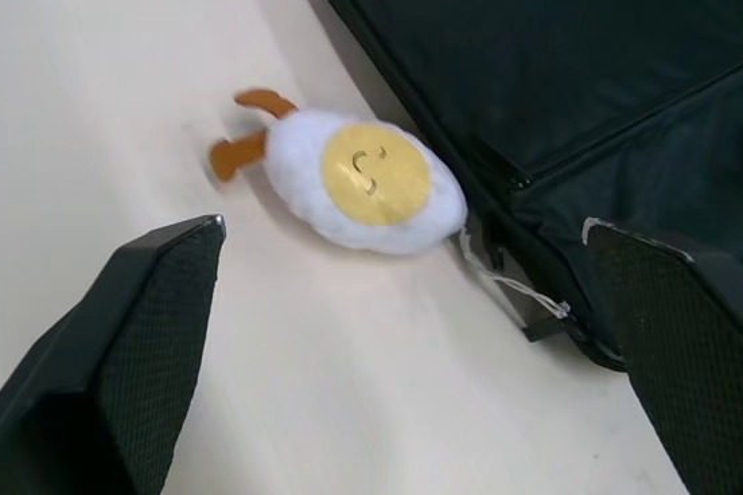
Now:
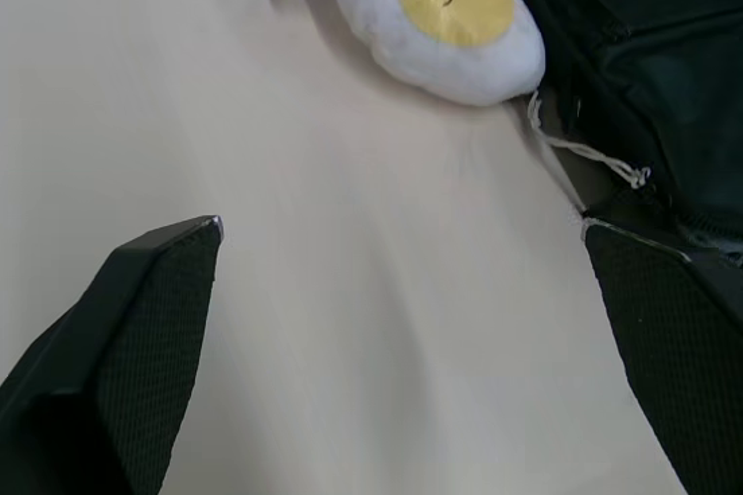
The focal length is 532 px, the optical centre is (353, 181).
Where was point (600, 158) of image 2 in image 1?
[529, 292]
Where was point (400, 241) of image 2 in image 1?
[374, 414]
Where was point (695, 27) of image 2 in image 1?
[585, 151]
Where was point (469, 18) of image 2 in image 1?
[392, 198]
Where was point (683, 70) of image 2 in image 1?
[581, 199]
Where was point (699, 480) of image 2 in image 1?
on the gripper
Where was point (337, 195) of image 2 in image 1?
[312, 384]
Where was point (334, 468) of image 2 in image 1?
out of view
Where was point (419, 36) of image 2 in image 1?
[353, 222]
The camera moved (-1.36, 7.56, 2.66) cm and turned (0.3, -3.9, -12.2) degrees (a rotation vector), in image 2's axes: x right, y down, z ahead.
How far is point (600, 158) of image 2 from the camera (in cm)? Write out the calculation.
In image 1: (529, 292)
Lens distortion: small
With the camera's turn undone = (529, 292) rotated by (-0.3, 3.9, 12.2) degrees = (541, 337)
Parallax in y = 337 - 158 = 179 px
Pixels from centre = 337 - 181 = 156 px
Depth = (focal length × move down - pixels from centre × move ahead) / parallax = (532 × 7.56 - 156 × 2.66) / 179 = (4021.92 - 414.96) / 179 = 3606.96 / 179 = 20.2 cm
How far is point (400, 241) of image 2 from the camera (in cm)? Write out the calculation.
In image 1: (374, 414)
Lens distortion: small
With the camera's turn undone = (374, 414) rotated by (-0.3, 3.9, 12.2) degrees = (360, 421)
Parallax in y = 421 - 241 = 180 px
Pixels from centre = 421 - 181 = 240 px
Depth = (focal length × move down - pixels from centre × move ahead) / parallax = (532 × 7.56 - 240 × 2.66) / 180 = (4021.92 - 638.4) / 180 = 3383.52 / 180 = 18.8 cm
